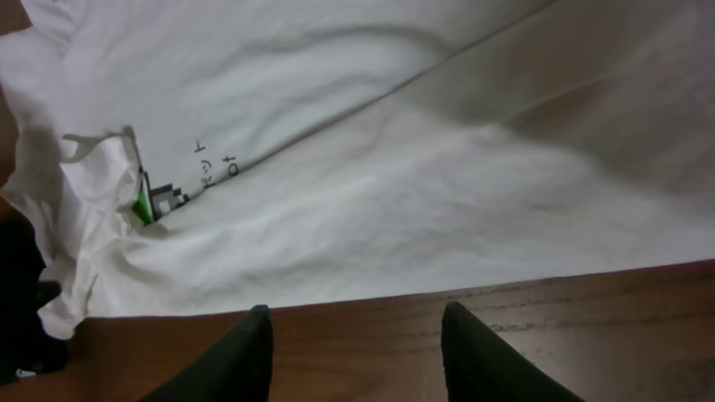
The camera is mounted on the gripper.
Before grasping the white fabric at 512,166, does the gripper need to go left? No.
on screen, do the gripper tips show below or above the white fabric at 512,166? Below.
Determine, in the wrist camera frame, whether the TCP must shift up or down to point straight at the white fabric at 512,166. Shift up.
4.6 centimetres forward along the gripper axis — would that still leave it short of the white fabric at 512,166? Yes.
